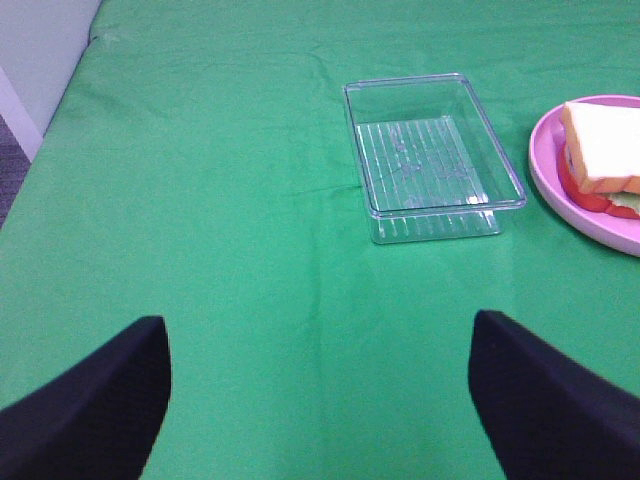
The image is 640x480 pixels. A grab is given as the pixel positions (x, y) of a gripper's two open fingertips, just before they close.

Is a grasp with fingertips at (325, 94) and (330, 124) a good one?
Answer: No

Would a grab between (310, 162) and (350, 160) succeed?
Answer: No

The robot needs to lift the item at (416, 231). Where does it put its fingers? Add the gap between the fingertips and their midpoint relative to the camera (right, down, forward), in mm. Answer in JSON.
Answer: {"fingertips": [[333, 170], [379, 160]], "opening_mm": 48, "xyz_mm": [38, -52, 488]}

